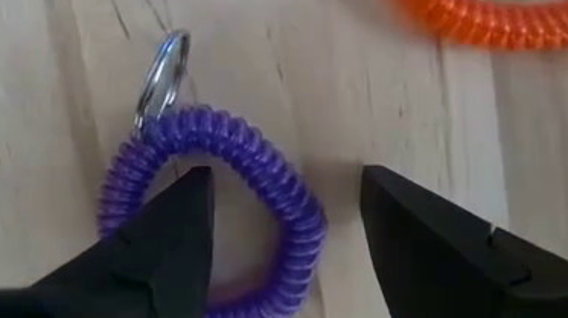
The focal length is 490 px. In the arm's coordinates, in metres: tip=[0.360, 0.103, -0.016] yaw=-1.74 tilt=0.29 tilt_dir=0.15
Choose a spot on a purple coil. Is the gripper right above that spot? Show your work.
Purple coil: at (191, 130)
Where the gripper would land: (298, 183)
Offset right in the image ~ -0.022 m
Offset up in the image ~ 0.014 m
Image right, in the arm's axes = (cos(yaw), sin(yaw)) = (cos(-1.74), sin(-1.74)) = (-0.168, -0.986)
Image up, in the arm's axes = (-sin(yaw), cos(yaw)) = (0.986, -0.168)
Move = offset right * image right + offset up * image up = -0.022 * (-0.168, -0.986) + 0.014 * (0.986, -0.168) = (0.018, 0.019) m
Goal = tip + move = (0.360, 0.103) + (0.018, 0.019) = (0.378, 0.122) m
Distance to move = sqrt(0.018**2 + 0.019**2) = 0.026 m
Lined up (within 0.02 m)? 0.026 >= 0.02, so no
